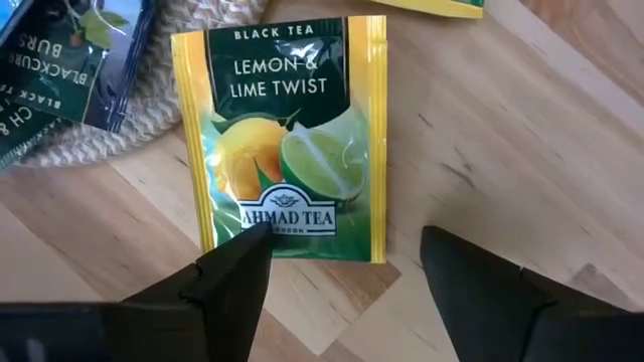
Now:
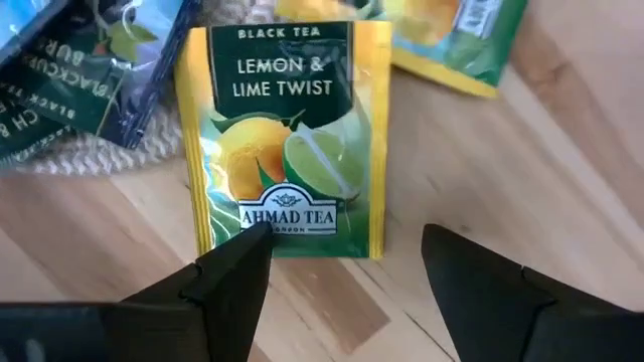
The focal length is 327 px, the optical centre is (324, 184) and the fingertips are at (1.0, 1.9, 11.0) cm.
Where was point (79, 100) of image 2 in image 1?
[63, 90]
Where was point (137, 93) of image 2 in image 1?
[114, 76]
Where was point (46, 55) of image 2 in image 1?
[29, 52]
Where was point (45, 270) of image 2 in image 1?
[64, 257]
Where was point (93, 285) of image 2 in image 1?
[108, 268]
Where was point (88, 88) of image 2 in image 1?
[69, 79]
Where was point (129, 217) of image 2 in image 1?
[132, 199]
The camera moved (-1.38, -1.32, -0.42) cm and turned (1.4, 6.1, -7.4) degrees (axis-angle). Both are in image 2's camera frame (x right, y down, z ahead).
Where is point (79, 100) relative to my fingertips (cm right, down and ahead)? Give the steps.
Same point in image 1: (63, 90)
Lens distortion: small
Corrected for the turn = (63, 90) rotated by (-1.4, -6.1, 7.4) degrees = (19, 52)
Parallax in x = 19 - 79 = -60 px
Pixels from centre = 19 - 324 = -305 px
Depth = (focal length * move right - pixels from centre * move ahead) / parallax = (327 * (-1.38) - (-305) * (-0.42)) / (-60) = (-451.26 - 128.1) / (-60) = -579.36 / (-60) = 9.7 cm
Right of the camera = (x - centre x) * depth / focal length = (79 - 324) * 9.7 / 327 = -7.3 cm
Down from the camera = (y - centre y) * depth / focal length = (100 - 184) * 9.7 / 327 = -2.5 cm
From the fingertips = (right, down, depth) - fingertips = (-7.3, -2.5, 9.7) - (1.0, 1.9, 11.0) = (-8.3, -4.4, -1.3) cm
If I closed now, would that point be between the fingertips? no
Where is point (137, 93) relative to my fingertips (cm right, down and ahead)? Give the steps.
Same point in image 1: (114, 76)
Lens distortion: small
Corrected for the turn = (114, 76) rotated by (-1.4, -6.1, 7.4) degrees = (80, 47)
Parallax in x = 80 - 137 = -57 px
Pixels from centre = 80 - 324 = -244 px
Depth = (focal length * move right - pixels from centre * move ahead) / parallax = (327 * (-1.38) - (-244) * (-0.42)) / (-57) = (-451.26 - 102.48) / (-57) = -553.74 / (-57) = 9.7 cm
Right of the camera = (x - centre x) * depth / focal length = (137 - 324) * 9.7 / 327 = -5.5 cm
Down from the camera = (y - centre y) * depth / focal length = (93 - 184) * 9.7 / 327 = -2.7 cm
From the fingertips = (right, down, depth) - fingertips = (-5.5, -2.7, 9.7) - (1.0, 1.9, 11.0) = (-6.5, -4.6, -1.3) cm
If I closed now, would that point be between the fingertips? no
